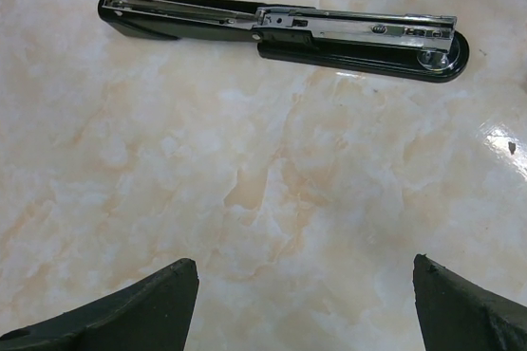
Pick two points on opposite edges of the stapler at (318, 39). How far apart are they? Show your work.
Actual size: about 28.1 cm
Edge pixels: (109, 24), (468, 51)
Size in the image = sqrt((468 - 109)^2 + (51 - 24)^2) = 360 px
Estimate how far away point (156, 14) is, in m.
0.28
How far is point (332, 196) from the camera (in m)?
0.27
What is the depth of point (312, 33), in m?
0.26
